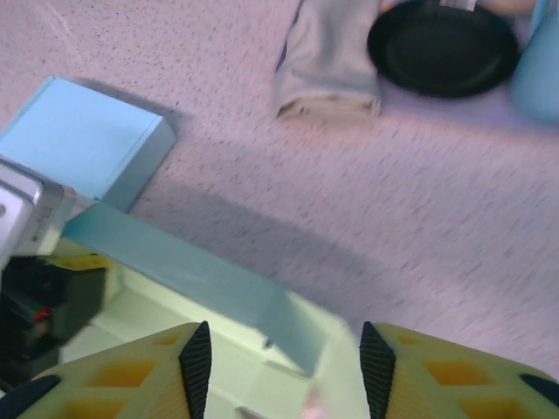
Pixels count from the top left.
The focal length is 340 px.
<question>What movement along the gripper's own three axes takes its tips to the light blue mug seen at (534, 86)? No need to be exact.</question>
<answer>Right by 219 mm, up by 41 mm and forward by 246 mm.</answer>
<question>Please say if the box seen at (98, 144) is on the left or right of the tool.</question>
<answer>Left.</answer>
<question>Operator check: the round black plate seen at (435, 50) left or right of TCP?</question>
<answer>Right.</answer>
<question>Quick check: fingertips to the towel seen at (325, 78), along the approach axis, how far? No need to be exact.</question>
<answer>292 mm.</answer>
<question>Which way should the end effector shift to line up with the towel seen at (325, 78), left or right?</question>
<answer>Right.</answer>
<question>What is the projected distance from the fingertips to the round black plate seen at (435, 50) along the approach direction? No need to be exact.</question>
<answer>334 mm.</answer>
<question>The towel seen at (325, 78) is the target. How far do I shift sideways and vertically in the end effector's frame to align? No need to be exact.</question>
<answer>Right by 41 mm and up by 43 mm.</answer>
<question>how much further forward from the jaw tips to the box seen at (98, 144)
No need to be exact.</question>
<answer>254 mm.</answer>
